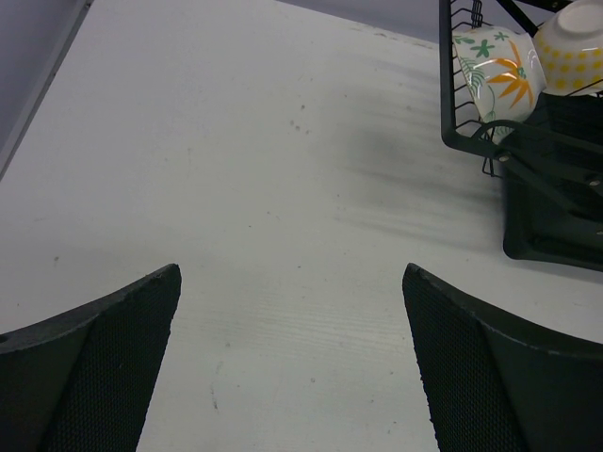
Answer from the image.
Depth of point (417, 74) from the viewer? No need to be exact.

Close to 22 inches.

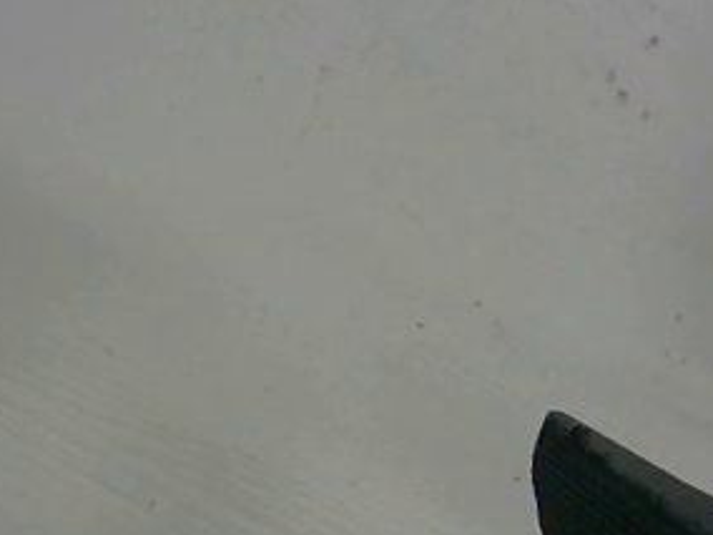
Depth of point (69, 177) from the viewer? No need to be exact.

Close to 16 inches.

